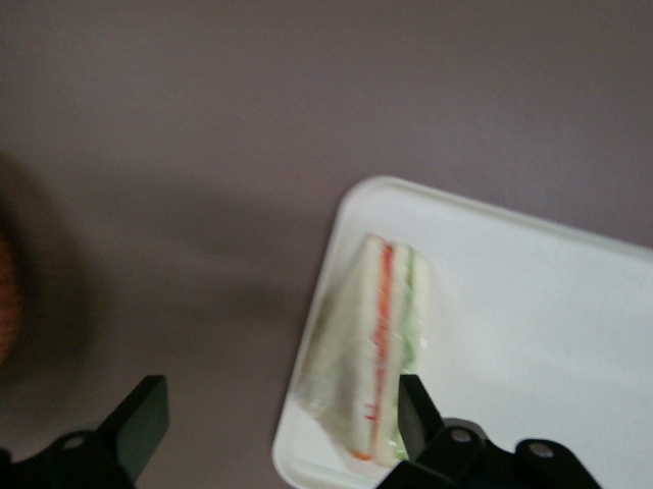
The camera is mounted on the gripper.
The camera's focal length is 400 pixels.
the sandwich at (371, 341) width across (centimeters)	8.3
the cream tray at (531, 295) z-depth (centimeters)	30.5
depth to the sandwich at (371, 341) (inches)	11.8
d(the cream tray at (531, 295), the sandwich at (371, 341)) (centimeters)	12.9
